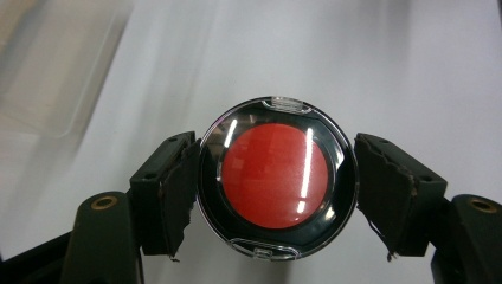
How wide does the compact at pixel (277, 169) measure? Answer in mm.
53 mm
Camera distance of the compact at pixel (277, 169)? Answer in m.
0.087 m
